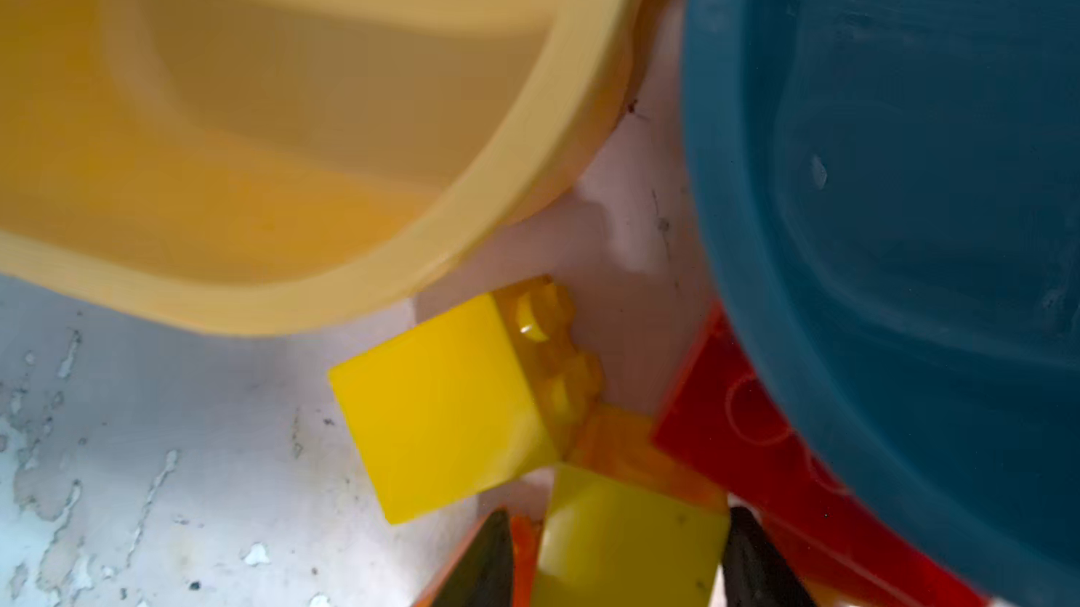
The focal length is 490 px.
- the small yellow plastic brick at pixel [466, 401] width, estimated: 3.1 centimeters
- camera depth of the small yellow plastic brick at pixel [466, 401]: 9.2 centimeters
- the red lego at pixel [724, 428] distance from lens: 9.0 centimeters
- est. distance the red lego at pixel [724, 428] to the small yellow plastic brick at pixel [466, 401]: 4.8 centimeters
